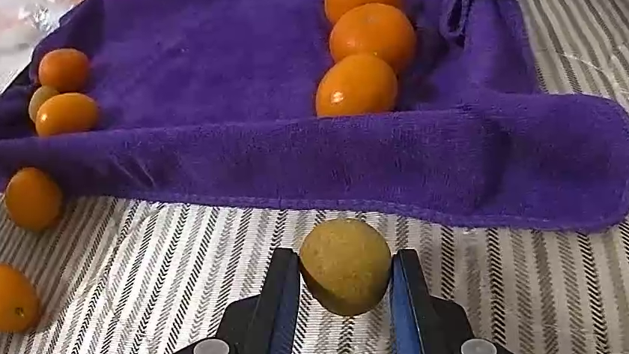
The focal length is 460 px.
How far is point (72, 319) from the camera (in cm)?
16.1
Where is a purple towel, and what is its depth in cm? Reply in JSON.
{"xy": [208, 55], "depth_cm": 27.8}
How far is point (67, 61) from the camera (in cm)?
28.4
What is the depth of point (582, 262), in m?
0.131
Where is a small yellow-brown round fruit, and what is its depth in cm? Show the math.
Position in the image: (345, 259)
Edges: (308, 233), (382, 296)
Size in pixels = sqrt((382 - 308)^2 + (296 - 233)^2) = 97 px
Real size ≈ 2.5 cm
Distance = focal length * real size / size in pixels = 460 * 2.5 / 97 = 11.9 cm
